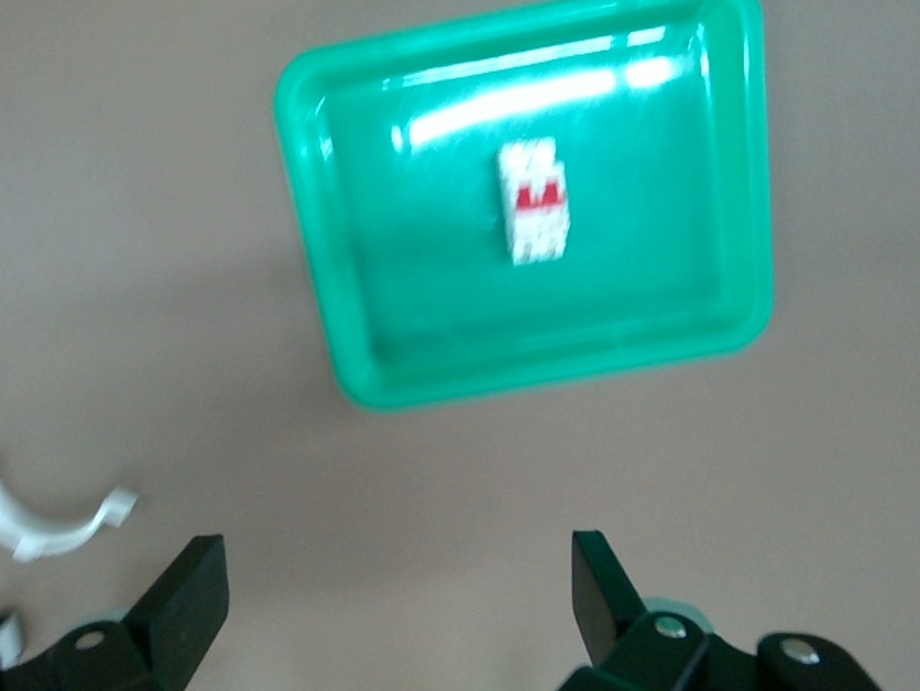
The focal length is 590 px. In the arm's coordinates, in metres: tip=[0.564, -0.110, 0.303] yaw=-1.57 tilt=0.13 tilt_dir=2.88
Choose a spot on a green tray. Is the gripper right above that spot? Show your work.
Green tray: pixel (641, 76)
Where the gripper would land: (433, 310)
Offset right in the picture ≈ 0.153 m
Offset up in the picture ≈ 0.173 m
Picture right, in the arm's axes = (cos(yaw), sin(yaw)) = (cos(-1.57), sin(-1.57)) = (0.001, -1.000)
Picture up, in the arm's axes = (-sin(yaw), cos(yaw)) = (1.000, 0.001)
Move = offset right × picture right + offset up × picture up = 0.153 × (0.001, -1.000) + 0.173 × (1.000, 0.001) = (0.173, -0.153) m
Target = tip + move = (0.564, -0.110) + (0.173, -0.153) = (0.737, -0.263) m
Distance to move = √(0.173² + (-0.153)²) = 0.231 m
Lined up (within 0.02 m)? 0.231 ≥ 0.02, so no
